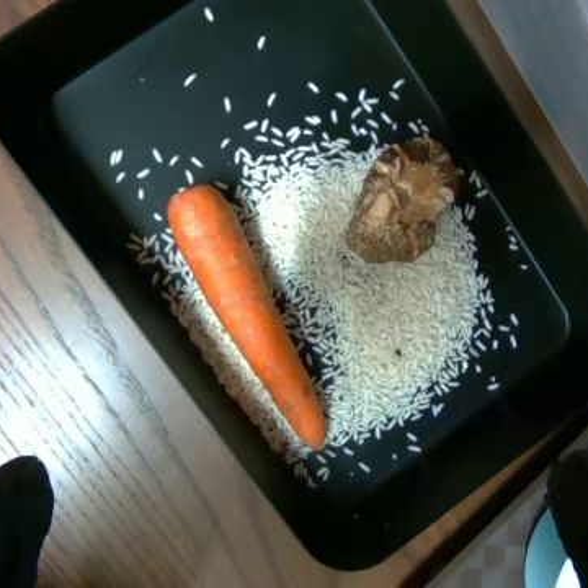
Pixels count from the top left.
Side of the carrot the gripper is on (as seen in the image): right
The black tray located at 79,97 lies, in relation to the carrot, on the left side of it in the image.
Sliding the carrot over to the black tray located at 79,97 would move it in the image in this vertical direction: up.
